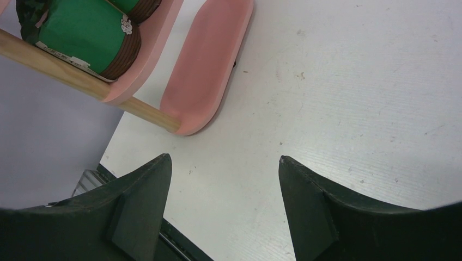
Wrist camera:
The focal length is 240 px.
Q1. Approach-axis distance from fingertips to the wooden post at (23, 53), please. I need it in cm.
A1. 18 centimeters

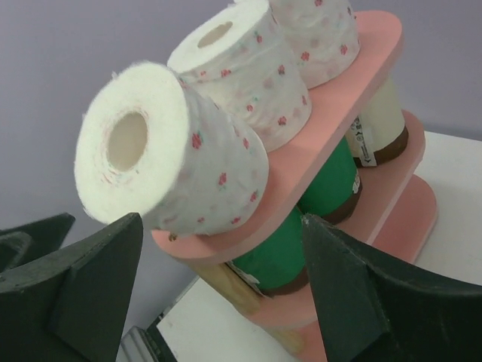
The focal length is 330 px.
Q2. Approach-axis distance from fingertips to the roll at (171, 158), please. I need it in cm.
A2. 5 centimeters

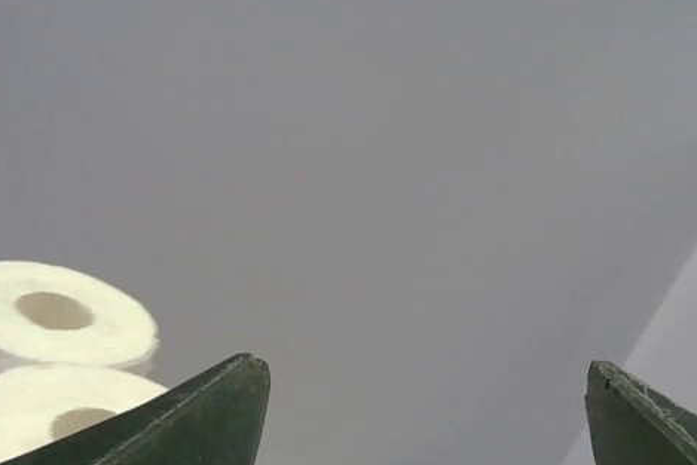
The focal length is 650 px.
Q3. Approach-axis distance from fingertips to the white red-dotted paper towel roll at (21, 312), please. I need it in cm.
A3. 13 centimeters

